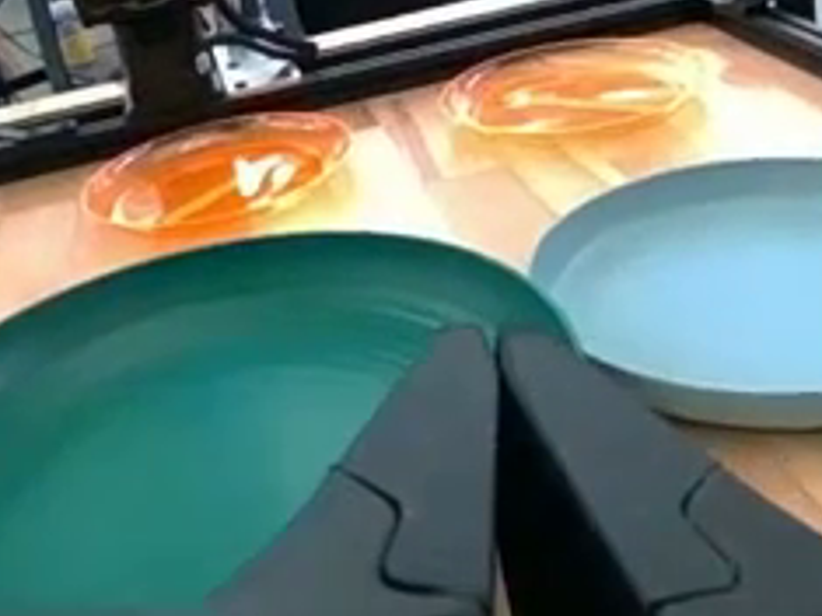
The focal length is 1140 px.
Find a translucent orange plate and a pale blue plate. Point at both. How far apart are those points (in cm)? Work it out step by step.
Translucent orange plate: at (211, 176), depth ≈ 65.4 cm
Pale blue plate: at (809, 292), depth ≈ 44.1 cm
Difference in the image plane ≈ 26.7 cm
Depth difference = 65.4 - 44.1 = 21.3 cm
Straight-line distance = √(difference in the image plane² + depth difference²) = √(26.7² + 21.3²) = 34.2 cm
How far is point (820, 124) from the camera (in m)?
0.583
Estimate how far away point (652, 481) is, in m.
0.073
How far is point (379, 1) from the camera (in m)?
2.528
